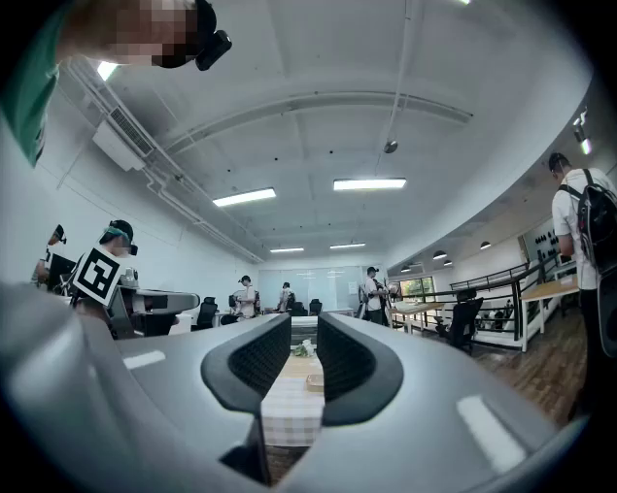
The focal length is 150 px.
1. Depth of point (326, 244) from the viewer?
~5998 millimetres
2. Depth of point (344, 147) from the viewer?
~2311 millimetres
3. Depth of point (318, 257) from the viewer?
~5839 millimetres
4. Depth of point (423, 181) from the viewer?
~2822 millimetres
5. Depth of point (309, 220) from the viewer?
~4829 millimetres
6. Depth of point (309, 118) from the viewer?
~1782 millimetres
